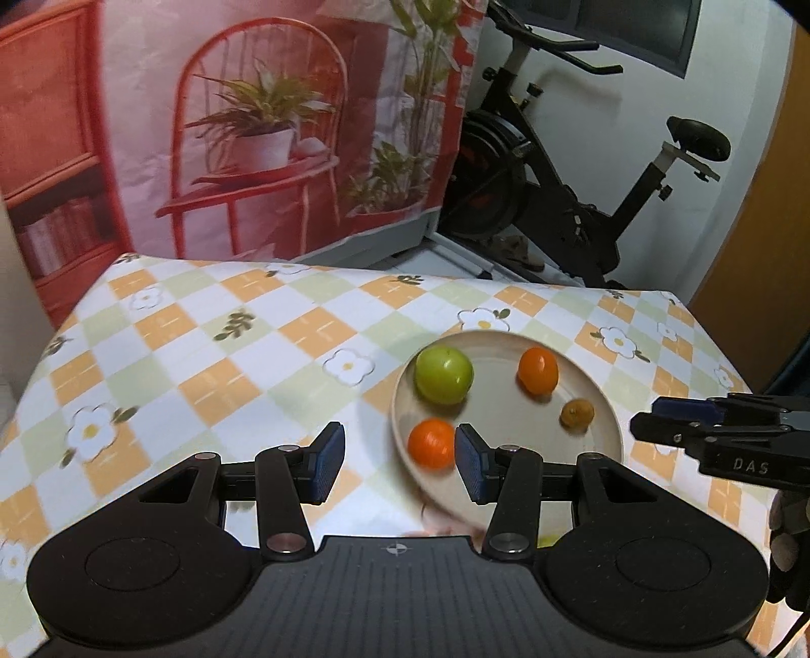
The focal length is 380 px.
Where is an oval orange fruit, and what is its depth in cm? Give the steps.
Pixel: (537, 370)
Opposite edges: (532, 398), (543, 347)
Span in the image = √((543 − 532)² + (398 − 347)²) = 52 px
True span ≈ 4.6 cm
Distance from the camera = focal length × true span / span in the image = 380 × 4.6 / 52 = 33.6 cm
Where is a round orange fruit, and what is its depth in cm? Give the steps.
Pixel: (431, 443)
Opposite edges: (430, 418), (431, 471)
Span in the image = √((431 − 430)² + (471 − 418)²) = 53 px
True span ≈ 3.7 cm
Distance from the camera = focal length × true span / span in the image = 380 × 3.7 / 53 = 26.5 cm
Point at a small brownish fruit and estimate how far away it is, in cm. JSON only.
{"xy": [577, 413], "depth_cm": 29.2}
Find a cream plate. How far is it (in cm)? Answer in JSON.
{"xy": [602, 410], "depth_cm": 30.0}
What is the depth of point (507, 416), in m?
0.307
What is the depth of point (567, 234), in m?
1.162
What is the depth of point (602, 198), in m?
1.224
